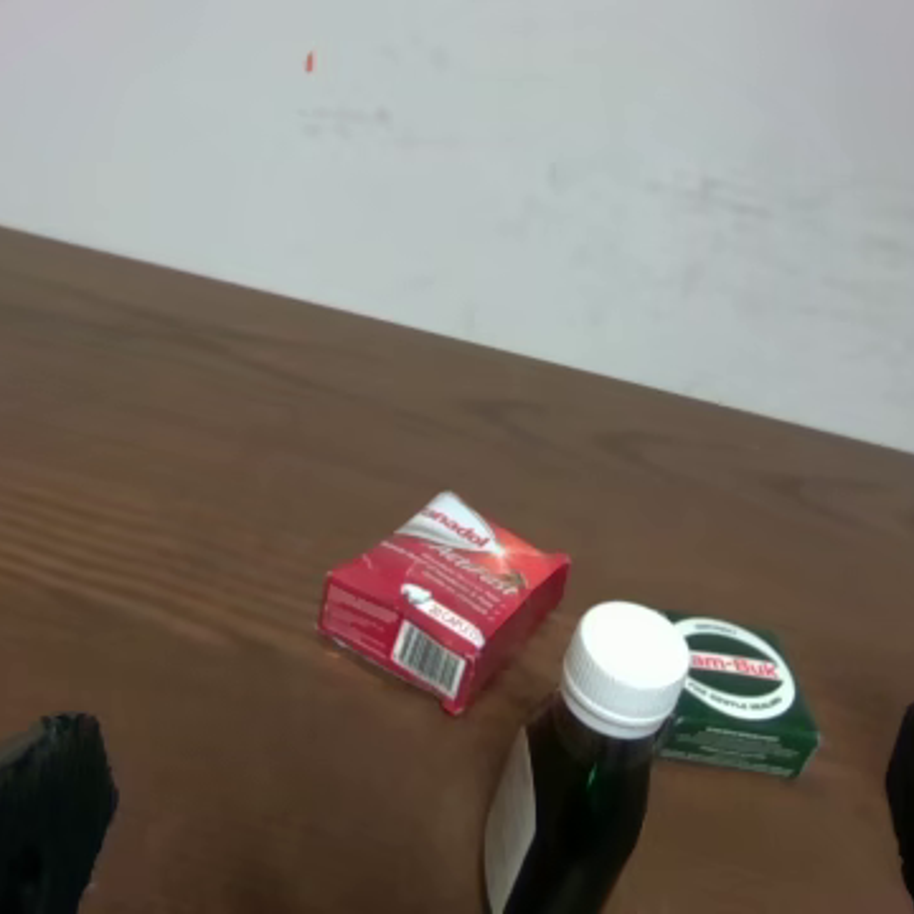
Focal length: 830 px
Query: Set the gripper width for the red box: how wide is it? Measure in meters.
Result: Somewhere near 0.073 m.
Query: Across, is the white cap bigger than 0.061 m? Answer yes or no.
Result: no
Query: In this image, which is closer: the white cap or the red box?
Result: Going with the white cap.
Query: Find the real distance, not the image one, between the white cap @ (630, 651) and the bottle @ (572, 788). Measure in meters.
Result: Just about 0.042 m.
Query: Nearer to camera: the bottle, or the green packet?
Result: Should be the bottle.
